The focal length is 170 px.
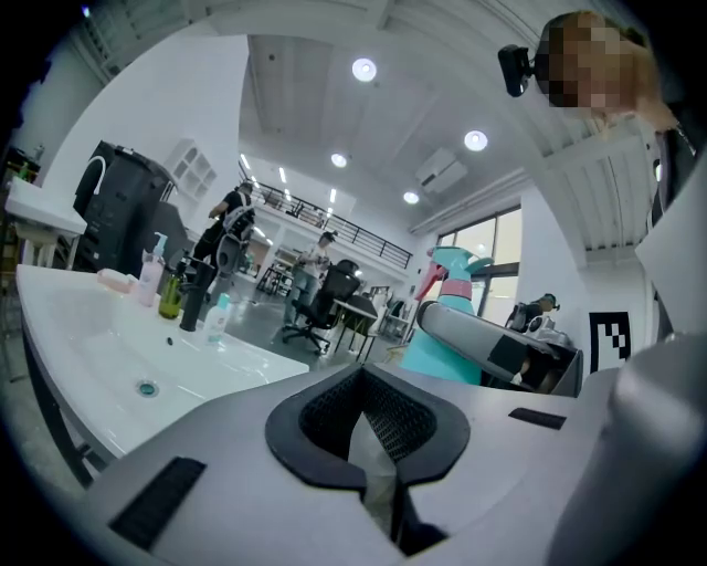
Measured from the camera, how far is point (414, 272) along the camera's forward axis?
6267 millimetres

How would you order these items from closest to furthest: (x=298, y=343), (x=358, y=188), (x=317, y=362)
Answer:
(x=317, y=362) → (x=298, y=343) → (x=358, y=188)

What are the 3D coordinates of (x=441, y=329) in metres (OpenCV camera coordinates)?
(0.063, 0.037, 0.116)

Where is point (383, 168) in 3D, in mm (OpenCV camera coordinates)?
(907, -3910, 5108)

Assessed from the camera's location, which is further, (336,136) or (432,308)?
(336,136)

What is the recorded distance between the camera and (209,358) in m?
0.262

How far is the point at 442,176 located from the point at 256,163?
24.020ft

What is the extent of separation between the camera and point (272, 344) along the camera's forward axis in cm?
150.0

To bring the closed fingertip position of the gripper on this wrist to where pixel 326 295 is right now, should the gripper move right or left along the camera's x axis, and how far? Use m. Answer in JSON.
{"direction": "left", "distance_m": 0.350}

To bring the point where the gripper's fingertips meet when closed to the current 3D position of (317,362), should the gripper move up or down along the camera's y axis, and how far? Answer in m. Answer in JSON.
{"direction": "down", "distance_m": 0.756}

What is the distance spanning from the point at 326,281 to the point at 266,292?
11.138 ft

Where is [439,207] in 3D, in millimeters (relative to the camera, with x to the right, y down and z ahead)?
(3060, -2793, 5625)

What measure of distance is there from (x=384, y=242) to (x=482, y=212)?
3628 millimetres

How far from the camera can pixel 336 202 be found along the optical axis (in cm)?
669.1

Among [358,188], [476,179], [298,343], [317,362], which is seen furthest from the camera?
[358,188]

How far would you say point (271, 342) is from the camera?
1541mm

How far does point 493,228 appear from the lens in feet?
12.308

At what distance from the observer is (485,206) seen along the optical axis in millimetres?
3716

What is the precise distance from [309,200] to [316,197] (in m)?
0.313

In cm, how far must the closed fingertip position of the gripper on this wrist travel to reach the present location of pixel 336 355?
202.9

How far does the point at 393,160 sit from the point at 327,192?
2.953 meters

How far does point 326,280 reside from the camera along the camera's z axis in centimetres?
181.6

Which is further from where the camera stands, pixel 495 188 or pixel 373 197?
pixel 373 197

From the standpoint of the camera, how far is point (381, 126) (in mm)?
3704

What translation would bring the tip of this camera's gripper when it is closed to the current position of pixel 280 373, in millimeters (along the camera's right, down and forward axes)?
(-191, 163, 235)

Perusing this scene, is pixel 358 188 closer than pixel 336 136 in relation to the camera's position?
No

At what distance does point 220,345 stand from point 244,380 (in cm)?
13.4
